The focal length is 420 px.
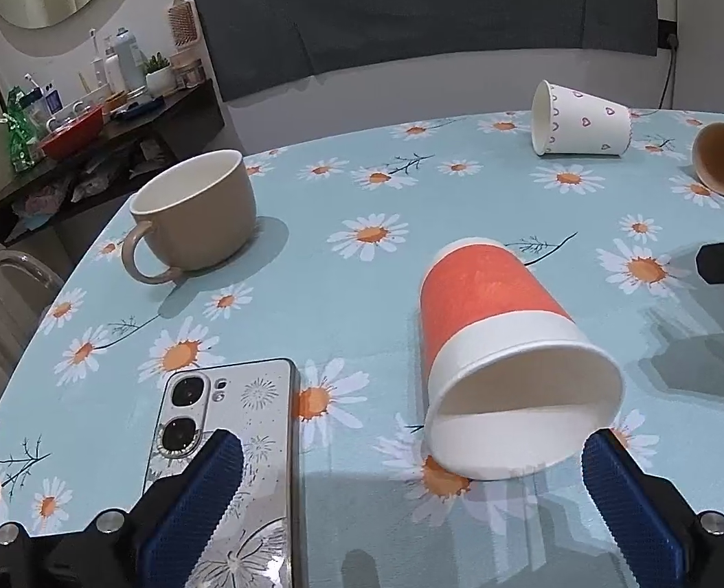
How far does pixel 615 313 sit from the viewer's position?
0.681 feet

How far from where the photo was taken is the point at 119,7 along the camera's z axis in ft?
2.434

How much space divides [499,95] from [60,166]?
3.426ft

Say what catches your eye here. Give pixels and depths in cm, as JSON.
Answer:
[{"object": "phone", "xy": [237, 521], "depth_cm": 15.1}, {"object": "daisy tablecloth", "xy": [343, 198], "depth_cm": 36.9}, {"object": "beige mug", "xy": [192, 218], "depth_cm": 27.7}]

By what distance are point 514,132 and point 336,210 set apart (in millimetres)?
238

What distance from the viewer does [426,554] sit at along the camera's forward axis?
0.137m

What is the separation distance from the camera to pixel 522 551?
0.423 feet

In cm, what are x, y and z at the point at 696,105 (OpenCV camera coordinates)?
(87.4, -53.1, 78.9)

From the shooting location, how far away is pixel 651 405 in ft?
0.523

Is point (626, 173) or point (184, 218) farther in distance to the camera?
point (626, 173)

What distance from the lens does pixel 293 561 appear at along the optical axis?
0.468 ft

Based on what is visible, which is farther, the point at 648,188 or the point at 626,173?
the point at 626,173

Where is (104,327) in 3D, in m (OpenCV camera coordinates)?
(-0.208, 0.024, 0.295)

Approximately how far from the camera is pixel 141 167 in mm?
828

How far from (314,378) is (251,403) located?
37mm

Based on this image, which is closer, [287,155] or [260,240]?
[260,240]

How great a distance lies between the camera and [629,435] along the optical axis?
0.152m

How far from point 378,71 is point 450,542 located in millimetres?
997
